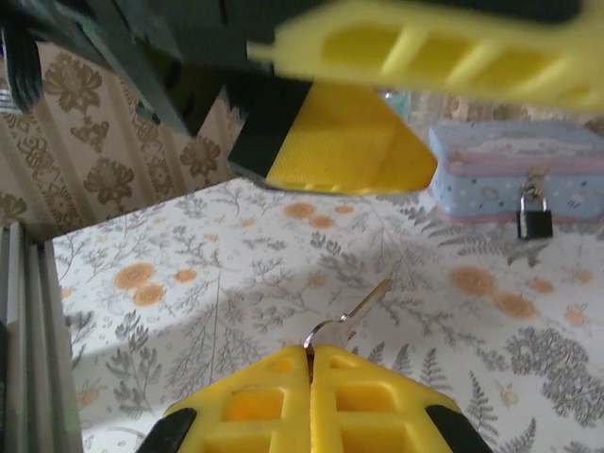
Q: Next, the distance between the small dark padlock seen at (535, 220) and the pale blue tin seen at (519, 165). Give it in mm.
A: 58 millimetres
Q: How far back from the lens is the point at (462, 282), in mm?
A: 333 millimetres
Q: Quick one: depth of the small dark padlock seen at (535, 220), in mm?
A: 374 millimetres
